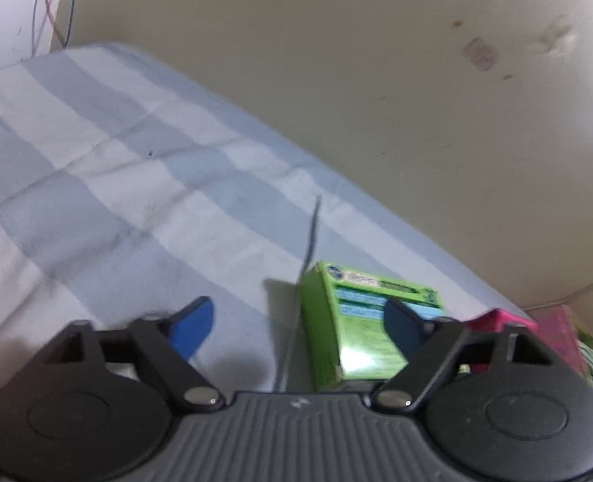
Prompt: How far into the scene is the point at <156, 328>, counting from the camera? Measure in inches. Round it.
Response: ~4 in

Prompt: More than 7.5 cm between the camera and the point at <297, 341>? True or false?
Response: true

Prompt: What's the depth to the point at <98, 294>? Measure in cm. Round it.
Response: ~14 cm

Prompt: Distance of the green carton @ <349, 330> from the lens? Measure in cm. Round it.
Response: ~17 cm

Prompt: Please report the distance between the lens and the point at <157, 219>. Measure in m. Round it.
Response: ~0.19 m

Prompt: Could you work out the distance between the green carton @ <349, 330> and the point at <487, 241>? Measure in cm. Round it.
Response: ~29 cm

